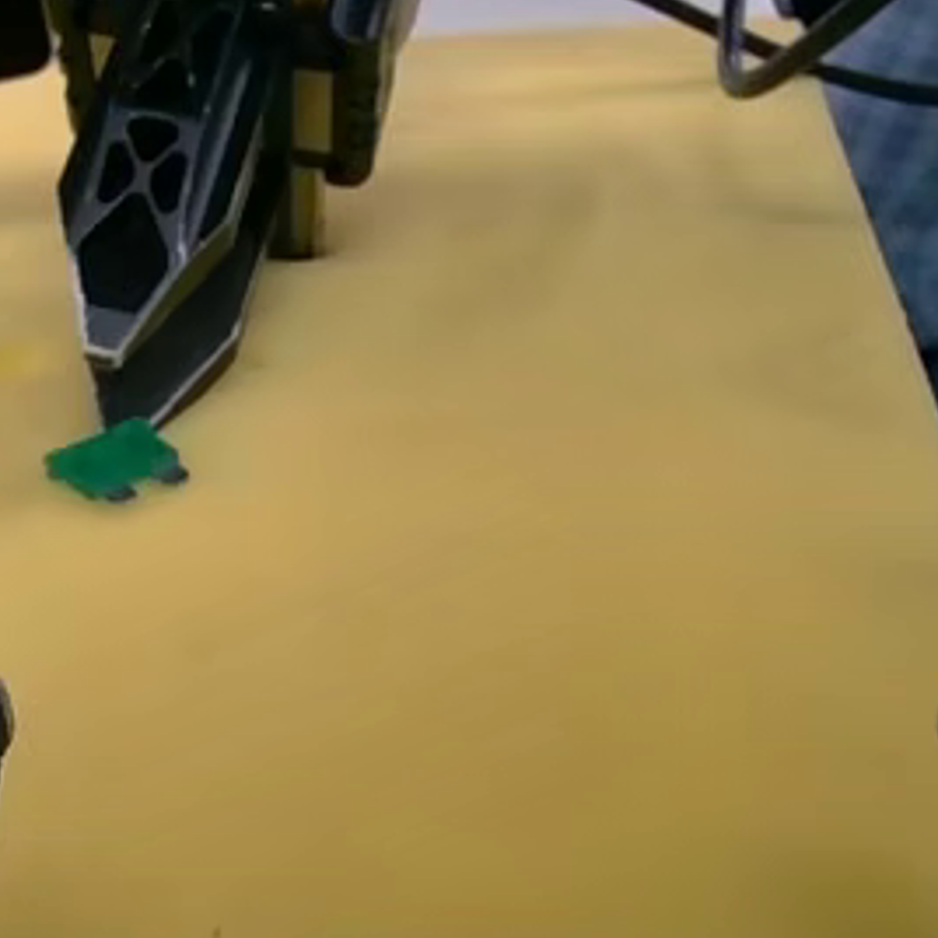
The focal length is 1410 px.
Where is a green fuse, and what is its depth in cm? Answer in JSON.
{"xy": [117, 460], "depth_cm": 22.3}
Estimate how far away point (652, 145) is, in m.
0.344
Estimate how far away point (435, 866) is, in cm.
14.3
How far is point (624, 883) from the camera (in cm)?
13.7
